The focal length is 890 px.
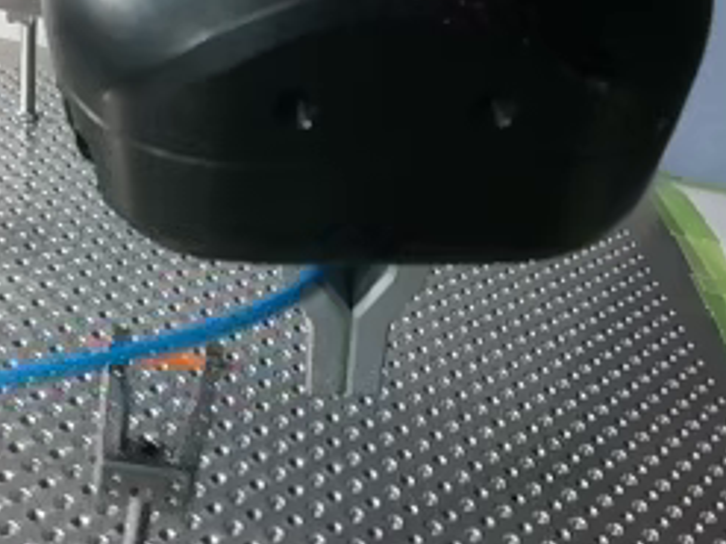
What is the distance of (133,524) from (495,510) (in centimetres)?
23.6

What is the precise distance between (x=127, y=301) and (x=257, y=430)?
0.131 meters

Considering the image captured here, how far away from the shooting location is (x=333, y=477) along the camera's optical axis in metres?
0.461

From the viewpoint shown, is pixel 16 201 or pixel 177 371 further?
pixel 16 201

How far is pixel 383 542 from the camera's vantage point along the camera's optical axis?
1.422ft

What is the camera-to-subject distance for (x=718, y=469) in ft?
1.806

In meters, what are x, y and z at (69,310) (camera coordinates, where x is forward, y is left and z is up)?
(0.528, 0.178, -0.023)

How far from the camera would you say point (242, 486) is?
1.448ft

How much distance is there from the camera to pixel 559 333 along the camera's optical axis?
63.6 cm

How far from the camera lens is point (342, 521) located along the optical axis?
438 mm

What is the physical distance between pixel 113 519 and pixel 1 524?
50 mm

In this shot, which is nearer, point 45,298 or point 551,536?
point 551,536

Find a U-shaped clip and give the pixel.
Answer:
(148,430)

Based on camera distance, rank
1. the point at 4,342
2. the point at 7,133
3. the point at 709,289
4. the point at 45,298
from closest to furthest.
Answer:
1. the point at 4,342
2. the point at 45,298
3. the point at 7,133
4. the point at 709,289

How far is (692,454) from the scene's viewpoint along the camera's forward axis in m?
0.556

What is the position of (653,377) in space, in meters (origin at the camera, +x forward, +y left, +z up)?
(0.616, -0.192, -0.071)

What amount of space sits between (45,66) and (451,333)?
0.469m

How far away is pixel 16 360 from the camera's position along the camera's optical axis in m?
0.477
